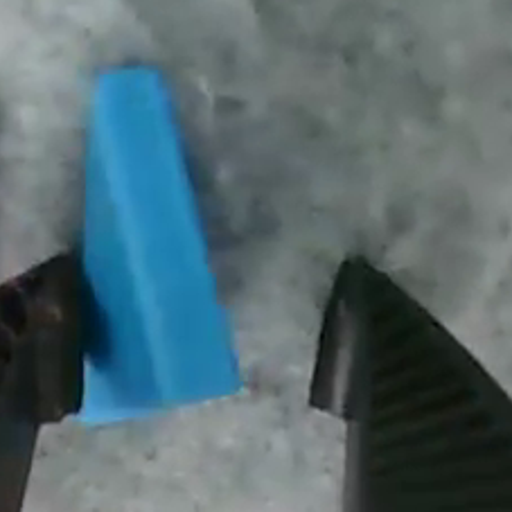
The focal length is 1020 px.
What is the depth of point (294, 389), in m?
0.125
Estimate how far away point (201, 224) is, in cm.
11.6
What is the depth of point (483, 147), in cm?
11.0
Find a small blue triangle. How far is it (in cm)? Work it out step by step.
Pixel: (156, 330)
Edges: (160, 73), (160, 411)
Size in the image = 411 - 73 = 338 px
Real size ≈ 3.6 cm
Distance = focal length * real size / size in the image = 1020 * 3.6 / 338 = 10.9 cm
